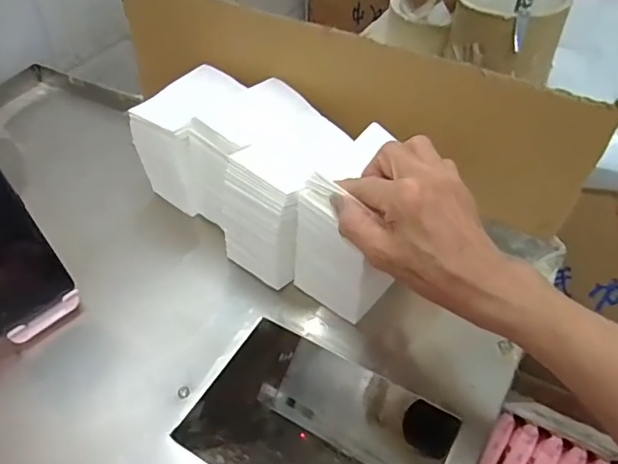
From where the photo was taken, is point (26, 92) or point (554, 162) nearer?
point (554, 162)

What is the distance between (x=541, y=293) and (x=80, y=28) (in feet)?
2.424

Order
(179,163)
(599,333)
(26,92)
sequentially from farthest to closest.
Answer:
(26,92)
(179,163)
(599,333)

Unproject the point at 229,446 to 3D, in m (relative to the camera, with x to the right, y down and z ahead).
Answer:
(-0.069, 0.184, 0.421)

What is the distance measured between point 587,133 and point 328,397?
33.6 centimetres

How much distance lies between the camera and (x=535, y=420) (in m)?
0.400

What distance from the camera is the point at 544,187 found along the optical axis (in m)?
0.432

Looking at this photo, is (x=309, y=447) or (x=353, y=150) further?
(x=309, y=447)

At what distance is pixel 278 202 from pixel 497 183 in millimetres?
196

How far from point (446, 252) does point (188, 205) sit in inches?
11.21

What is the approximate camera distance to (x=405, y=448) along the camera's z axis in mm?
500

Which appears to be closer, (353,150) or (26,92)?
(353,150)

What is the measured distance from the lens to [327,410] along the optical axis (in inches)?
20.95

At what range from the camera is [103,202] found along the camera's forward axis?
55.2cm

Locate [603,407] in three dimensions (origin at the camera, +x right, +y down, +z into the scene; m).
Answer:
(0.164, 0.099, 0.297)

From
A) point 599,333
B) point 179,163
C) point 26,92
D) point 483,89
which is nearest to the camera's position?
point 599,333

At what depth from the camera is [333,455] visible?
0.494 m

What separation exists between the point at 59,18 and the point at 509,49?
1.991 feet

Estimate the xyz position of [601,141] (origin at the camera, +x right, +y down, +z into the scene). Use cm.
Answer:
(20.5, -6.3, 38.3)

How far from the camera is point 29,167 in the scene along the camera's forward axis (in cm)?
59.1

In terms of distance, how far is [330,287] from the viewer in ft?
1.382

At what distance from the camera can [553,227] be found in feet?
1.471

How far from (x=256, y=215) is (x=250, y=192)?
1.9cm
